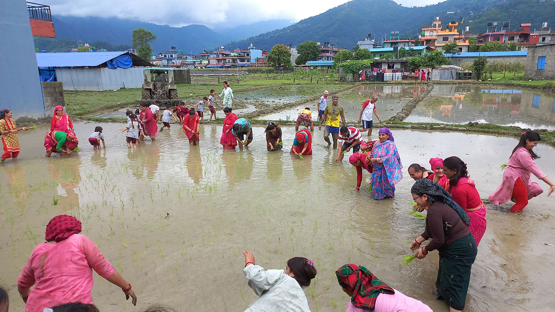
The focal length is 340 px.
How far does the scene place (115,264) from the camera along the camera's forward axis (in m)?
4.11

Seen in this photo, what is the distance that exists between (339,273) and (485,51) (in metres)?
65.1

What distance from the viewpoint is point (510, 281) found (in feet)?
12.6

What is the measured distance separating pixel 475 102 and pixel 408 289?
66.4ft

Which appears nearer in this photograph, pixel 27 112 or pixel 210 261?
pixel 210 261

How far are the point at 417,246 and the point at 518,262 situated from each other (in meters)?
1.68

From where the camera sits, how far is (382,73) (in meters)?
43.9

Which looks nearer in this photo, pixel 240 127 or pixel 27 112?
pixel 240 127

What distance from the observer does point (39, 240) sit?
15.3 ft

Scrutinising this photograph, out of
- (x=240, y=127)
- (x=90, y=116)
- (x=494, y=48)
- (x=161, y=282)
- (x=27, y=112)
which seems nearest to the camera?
(x=161, y=282)

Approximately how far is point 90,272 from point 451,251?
10.6 feet

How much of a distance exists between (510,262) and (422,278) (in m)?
1.26

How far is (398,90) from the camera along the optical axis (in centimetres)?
3134

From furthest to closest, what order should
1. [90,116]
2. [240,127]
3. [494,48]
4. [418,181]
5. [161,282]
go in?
[494,48] → [90,116] → [240,127] → [161,282] → [418,181]

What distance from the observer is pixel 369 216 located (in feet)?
18.0

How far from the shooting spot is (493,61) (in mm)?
44812

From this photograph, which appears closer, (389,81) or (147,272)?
(147,272)

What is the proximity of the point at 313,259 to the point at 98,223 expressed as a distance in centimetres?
336

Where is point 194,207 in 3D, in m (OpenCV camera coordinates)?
(-1.44, 0.89, 5.77)

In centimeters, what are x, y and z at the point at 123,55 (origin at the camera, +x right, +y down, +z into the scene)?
(-1525, -1002, 3325)

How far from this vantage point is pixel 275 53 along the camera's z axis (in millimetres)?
68688

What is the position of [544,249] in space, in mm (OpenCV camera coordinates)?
(3559, 1244, 4477)

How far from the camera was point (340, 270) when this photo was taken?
94.0 inches
